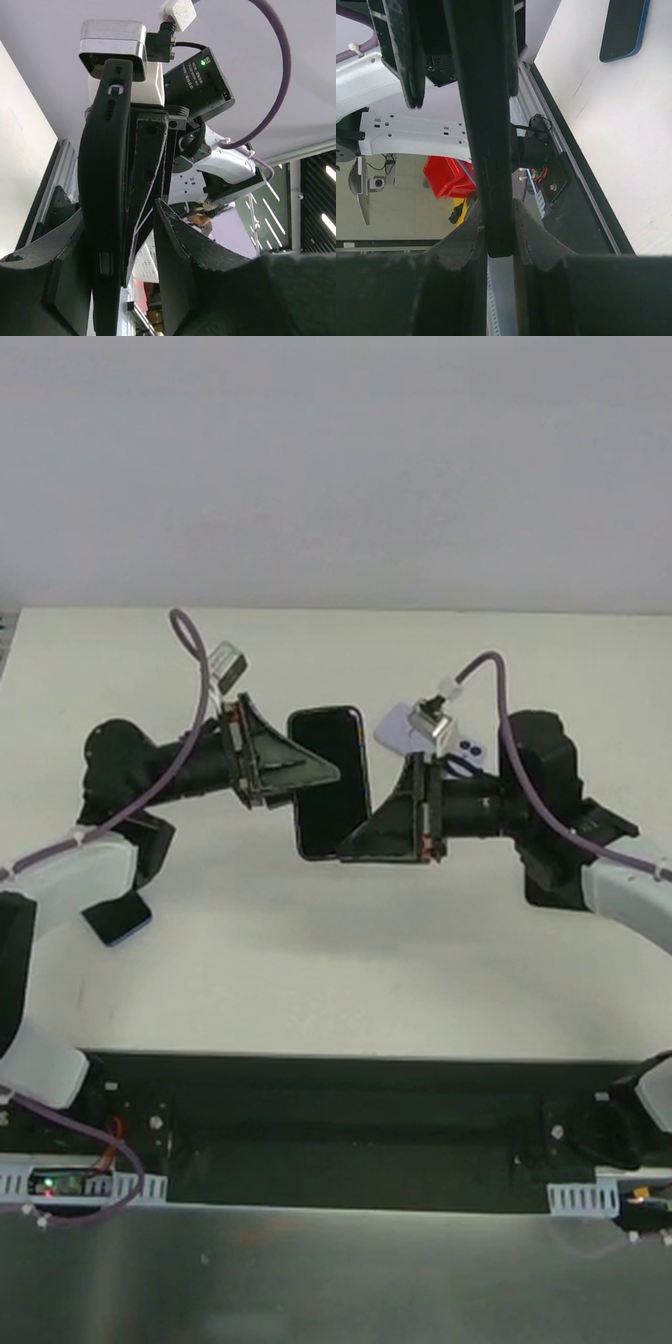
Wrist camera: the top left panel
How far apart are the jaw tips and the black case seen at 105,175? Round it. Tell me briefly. 7 cm, roughly.
